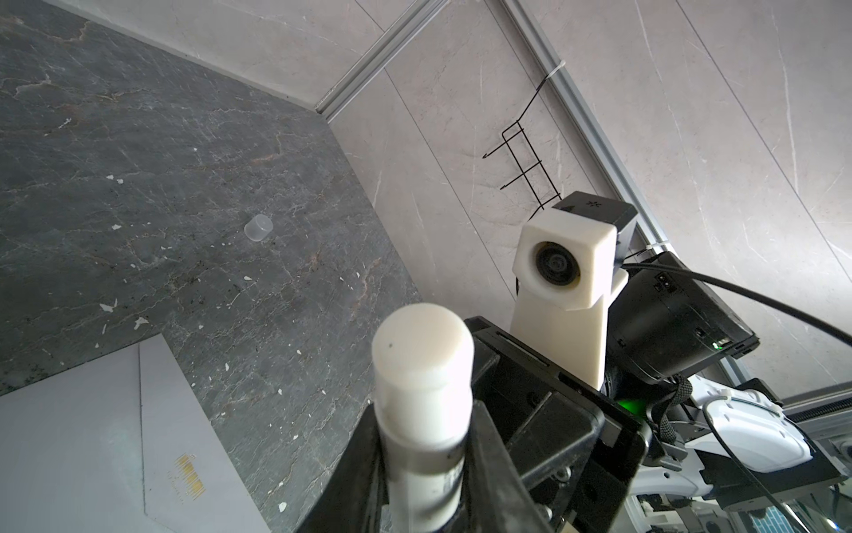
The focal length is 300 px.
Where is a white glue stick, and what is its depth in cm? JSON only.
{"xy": [427, 326], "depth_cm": 6.5}
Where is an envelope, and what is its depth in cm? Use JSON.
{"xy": [113, 458], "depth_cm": 21.0}
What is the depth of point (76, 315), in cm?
23.0
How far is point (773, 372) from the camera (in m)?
0.550
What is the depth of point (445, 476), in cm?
7.0
